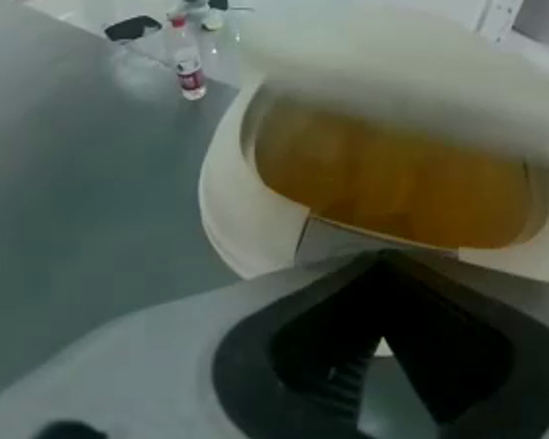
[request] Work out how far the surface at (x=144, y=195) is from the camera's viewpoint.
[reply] 60.8 centimeters
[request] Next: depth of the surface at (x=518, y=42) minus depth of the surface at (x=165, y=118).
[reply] -33.0 centimeters
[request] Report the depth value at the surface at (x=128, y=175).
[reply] 63.5 centimeters
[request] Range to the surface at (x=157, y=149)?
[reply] 66.7 centimeters
